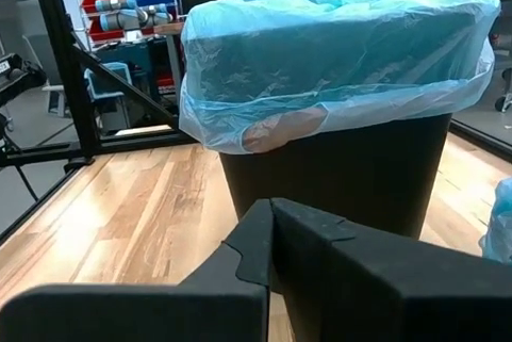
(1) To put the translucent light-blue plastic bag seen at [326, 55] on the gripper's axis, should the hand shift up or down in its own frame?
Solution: up
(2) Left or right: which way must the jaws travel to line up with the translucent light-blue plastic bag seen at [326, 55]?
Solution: right
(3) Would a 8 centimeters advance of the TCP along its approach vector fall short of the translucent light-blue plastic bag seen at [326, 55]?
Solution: yes
